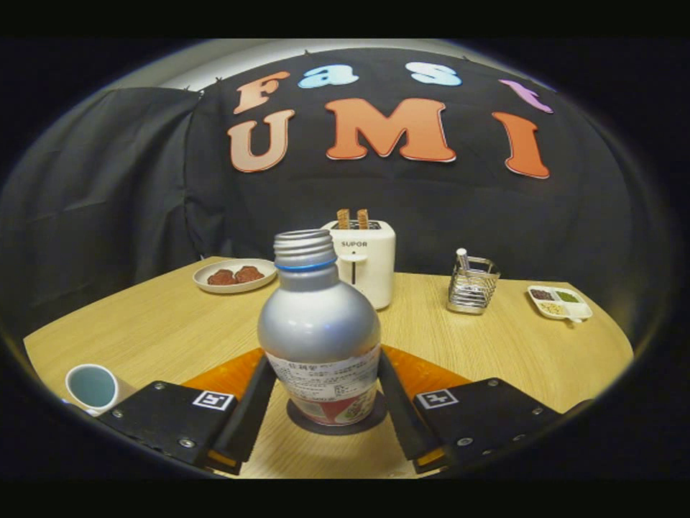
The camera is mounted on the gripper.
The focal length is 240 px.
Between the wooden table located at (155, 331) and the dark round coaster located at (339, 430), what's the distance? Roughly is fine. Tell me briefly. Just about 36 cm.
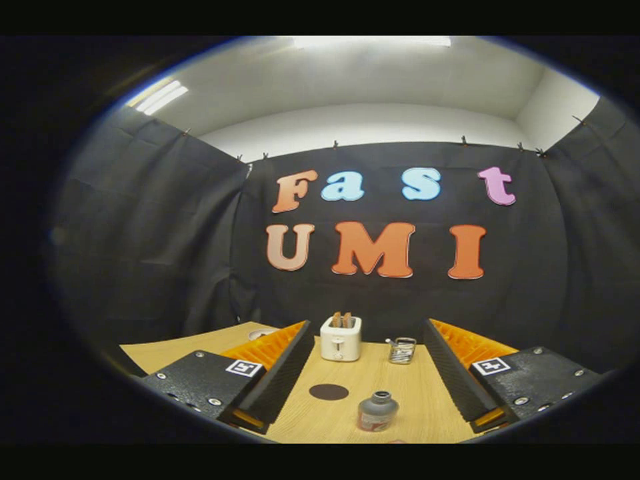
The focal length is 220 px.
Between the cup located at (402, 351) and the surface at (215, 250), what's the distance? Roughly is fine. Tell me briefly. Just about 111 cm.
